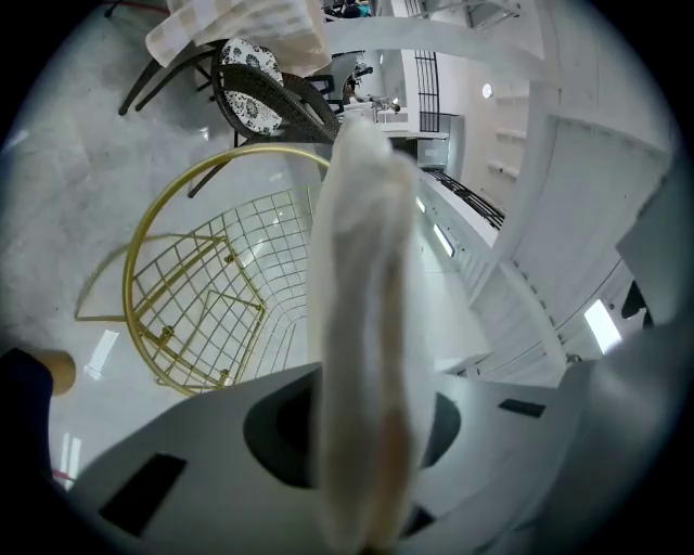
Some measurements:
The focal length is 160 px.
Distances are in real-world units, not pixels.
What's the length of the vector from the spot at pixel 459,338 to the spot at pixel 451,188? 4.18 m.
Depth estimate for the spot at pixel 455,172, please. 5.33 m.
I want to know how far the spot at pixel 459,338 is from the camera. 2.25 m.
Is the spot at pixel 438,254 less than 1 m out from the lens? (Y/N) N.
